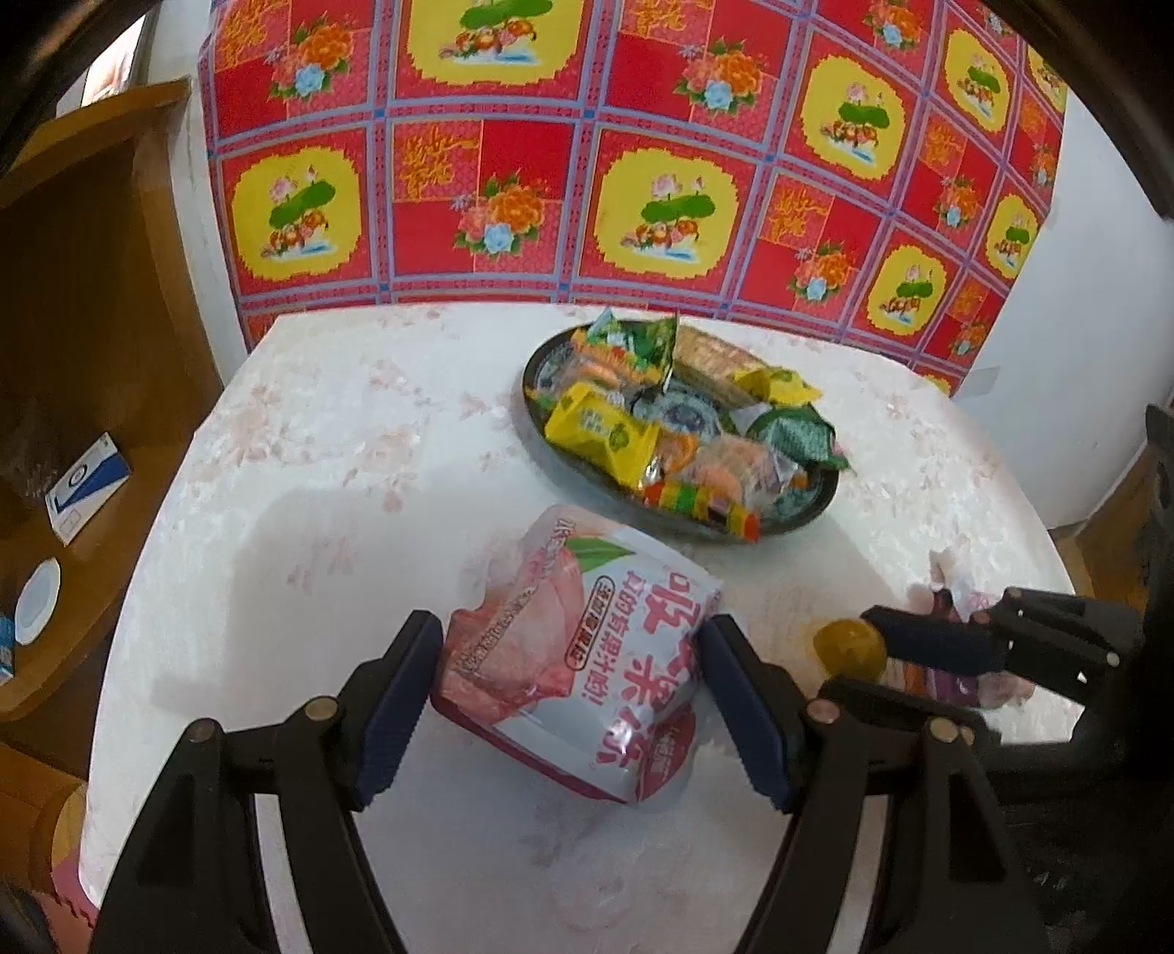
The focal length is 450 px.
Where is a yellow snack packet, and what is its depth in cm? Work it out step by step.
Location: (585, 425)
Edges: (556, 404), (650, 461)
Size in the image = √((650 − 556)² + (461 − 404)²) = 110 px
Real size ≈ 4.6 cm
Distance from the camera = focal length × real size / size in the image = 450 × 4.6 / 110 = 18.8 cm
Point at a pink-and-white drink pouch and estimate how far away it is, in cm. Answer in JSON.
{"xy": [572, 667], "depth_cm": 9.9}
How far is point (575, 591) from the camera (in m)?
0.111
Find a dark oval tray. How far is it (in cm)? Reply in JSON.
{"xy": [695, 409], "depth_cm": 24.7}
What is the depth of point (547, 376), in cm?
23.4
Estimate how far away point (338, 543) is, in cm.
16.6
